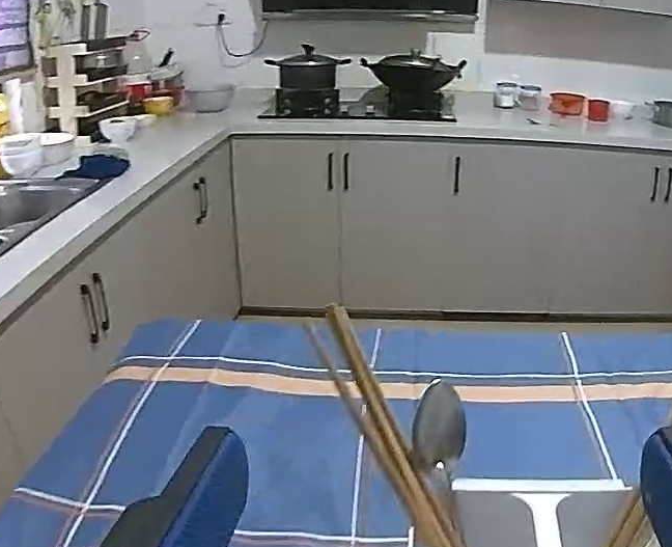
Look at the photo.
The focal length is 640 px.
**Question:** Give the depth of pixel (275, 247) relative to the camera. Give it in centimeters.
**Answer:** 237.0 centimeters

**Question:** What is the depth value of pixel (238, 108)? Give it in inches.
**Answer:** 97.7 inches

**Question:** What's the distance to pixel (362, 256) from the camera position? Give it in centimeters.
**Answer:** 235.0 centimeters

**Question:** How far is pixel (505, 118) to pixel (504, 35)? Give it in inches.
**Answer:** 17.1 inches

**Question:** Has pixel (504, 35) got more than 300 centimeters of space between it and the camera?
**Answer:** no

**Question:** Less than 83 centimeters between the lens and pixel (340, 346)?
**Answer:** yes

